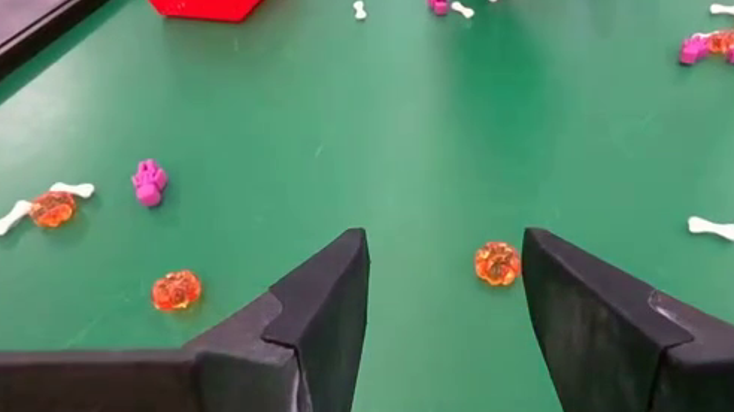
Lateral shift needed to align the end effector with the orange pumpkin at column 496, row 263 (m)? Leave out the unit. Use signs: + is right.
+0.040
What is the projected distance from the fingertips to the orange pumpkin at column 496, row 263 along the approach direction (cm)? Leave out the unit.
12.4
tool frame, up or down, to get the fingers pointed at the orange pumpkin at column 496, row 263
down
